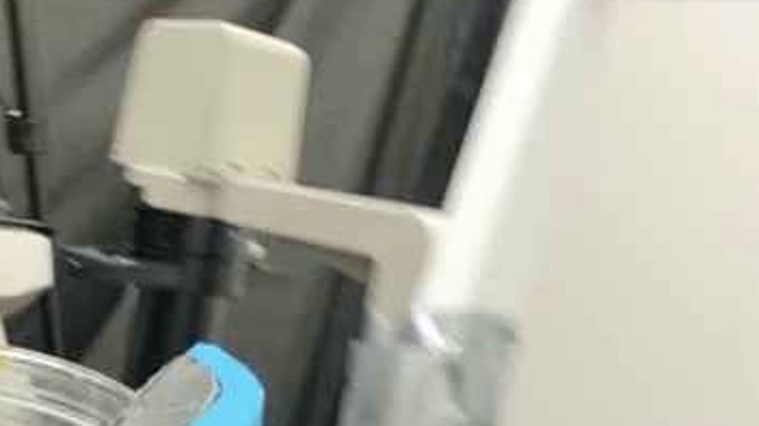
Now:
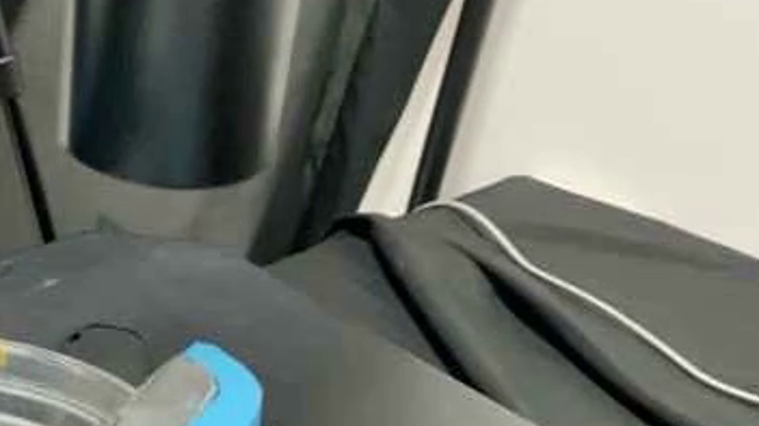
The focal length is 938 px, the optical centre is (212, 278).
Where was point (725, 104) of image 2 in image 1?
out of view
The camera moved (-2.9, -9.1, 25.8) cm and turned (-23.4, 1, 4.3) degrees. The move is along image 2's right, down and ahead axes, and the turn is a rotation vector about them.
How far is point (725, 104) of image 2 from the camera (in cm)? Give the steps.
Match in image 1: out of view, so can't triangulate
Estimated depth ~ 85.3 cm
